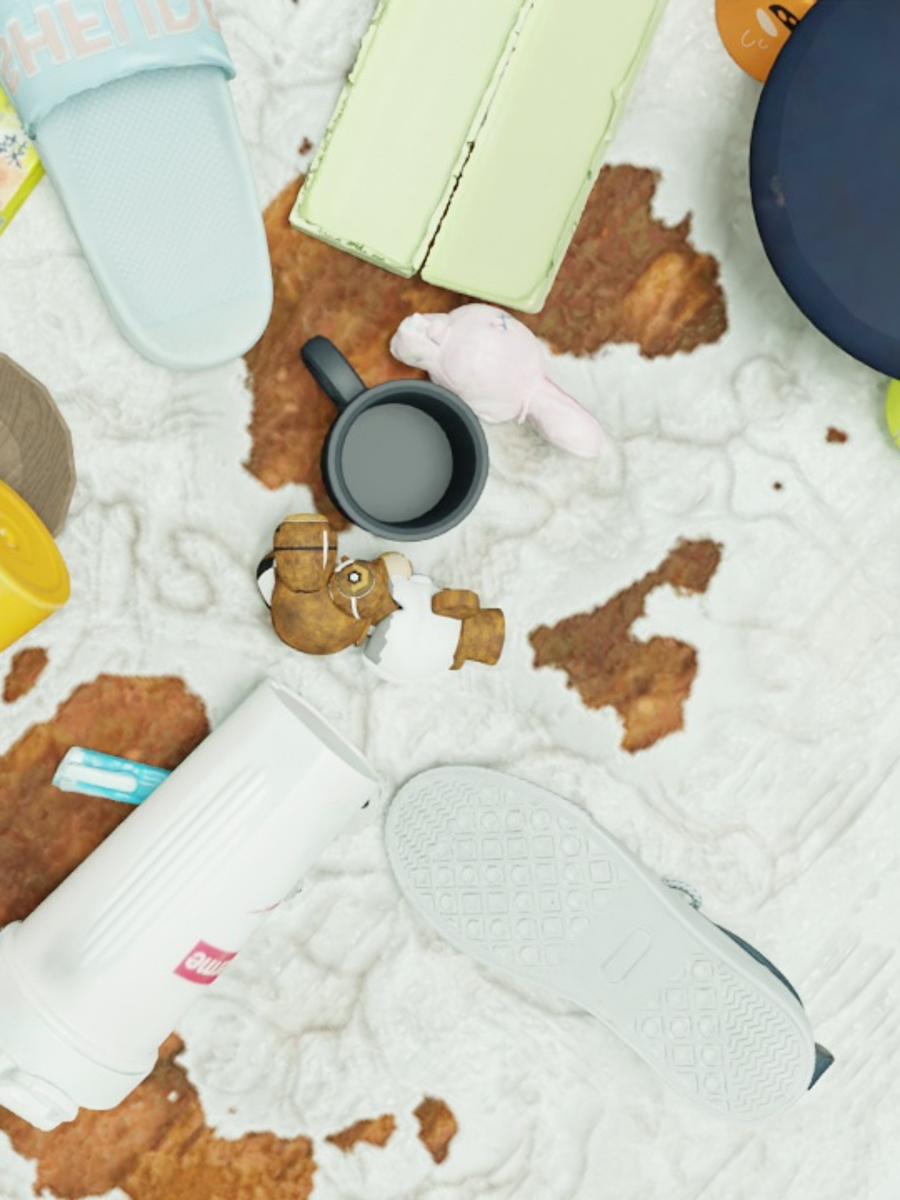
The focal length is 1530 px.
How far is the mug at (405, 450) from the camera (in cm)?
70.2
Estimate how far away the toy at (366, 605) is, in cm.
70.9
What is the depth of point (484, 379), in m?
0.689
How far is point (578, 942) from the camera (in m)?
0.688
